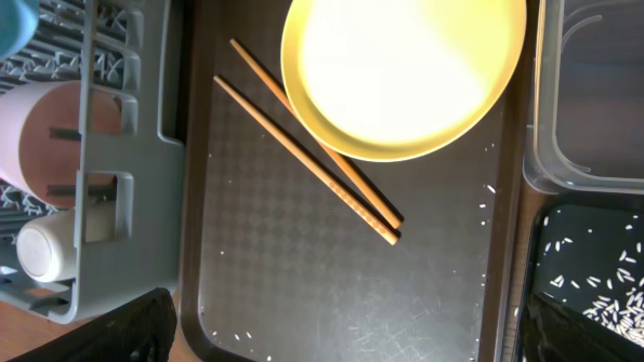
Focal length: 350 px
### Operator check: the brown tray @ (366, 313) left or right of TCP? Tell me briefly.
Right, I think.

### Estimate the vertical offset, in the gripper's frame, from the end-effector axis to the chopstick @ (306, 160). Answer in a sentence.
Move the gripper 3.1 cm down.

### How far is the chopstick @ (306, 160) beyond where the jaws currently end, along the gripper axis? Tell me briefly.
About 22.1 cm, forward only.

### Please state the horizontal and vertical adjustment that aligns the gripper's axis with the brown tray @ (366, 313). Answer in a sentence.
Move 1.8 cm right and 14.1 cm down.

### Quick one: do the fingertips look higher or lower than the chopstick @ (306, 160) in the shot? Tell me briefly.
In the shot, the fingertips appear lower than the chopstick @ (306, 160).

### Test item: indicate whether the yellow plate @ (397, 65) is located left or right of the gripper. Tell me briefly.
Should be right.

